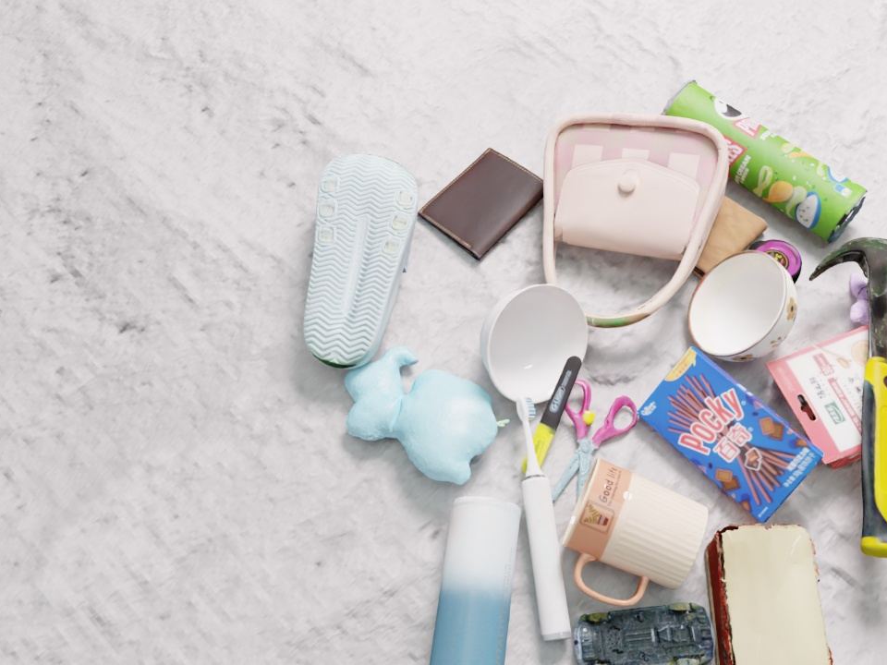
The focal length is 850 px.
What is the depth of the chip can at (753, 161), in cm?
94.4
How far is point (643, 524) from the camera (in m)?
0.702
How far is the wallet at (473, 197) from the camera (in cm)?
94.4
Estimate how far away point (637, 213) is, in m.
0.839
